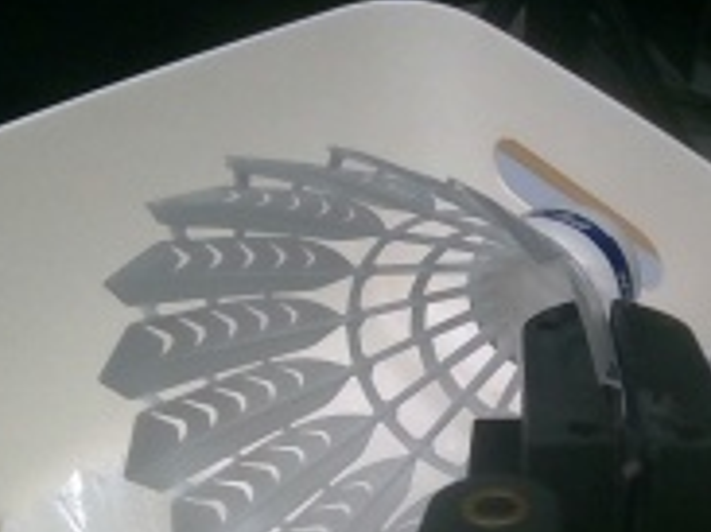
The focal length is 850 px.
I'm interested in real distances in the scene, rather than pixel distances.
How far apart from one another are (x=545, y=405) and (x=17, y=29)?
46.92 inches

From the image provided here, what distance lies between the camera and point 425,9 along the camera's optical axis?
12.05 inches

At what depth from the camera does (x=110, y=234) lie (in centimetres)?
30.5

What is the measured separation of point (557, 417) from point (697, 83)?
1575 mm

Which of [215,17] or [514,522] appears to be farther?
[215,17]

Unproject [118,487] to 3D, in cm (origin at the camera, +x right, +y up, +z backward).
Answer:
(-7.3, -7.0, -28.0)

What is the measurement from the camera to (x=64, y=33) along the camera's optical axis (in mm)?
1185

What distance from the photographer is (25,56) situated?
46.35 inches

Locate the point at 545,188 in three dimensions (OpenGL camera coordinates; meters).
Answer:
(0.071, 0.029, -0.308)

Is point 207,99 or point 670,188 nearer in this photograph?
point 670,188

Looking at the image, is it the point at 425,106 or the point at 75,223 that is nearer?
the point at 75,223

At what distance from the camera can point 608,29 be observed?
145.0cm

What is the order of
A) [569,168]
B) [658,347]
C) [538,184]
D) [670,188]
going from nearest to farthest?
[658,347] → [670,188] → [569,168] → [538,184]

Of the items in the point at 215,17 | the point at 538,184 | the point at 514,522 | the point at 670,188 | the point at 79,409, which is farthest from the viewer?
the point at 215,17

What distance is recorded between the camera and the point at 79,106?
275 mm

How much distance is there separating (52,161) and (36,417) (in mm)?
100

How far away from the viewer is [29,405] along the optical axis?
0.32 metres

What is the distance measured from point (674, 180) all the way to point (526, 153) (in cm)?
8.5

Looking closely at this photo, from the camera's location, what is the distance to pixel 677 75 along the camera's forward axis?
145.8 cm

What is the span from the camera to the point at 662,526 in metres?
0.07

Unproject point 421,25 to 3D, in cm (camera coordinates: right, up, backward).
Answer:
(2.5, 8.6, -30.9)

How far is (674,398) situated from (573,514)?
0.67 inches

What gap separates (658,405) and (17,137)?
232 mm
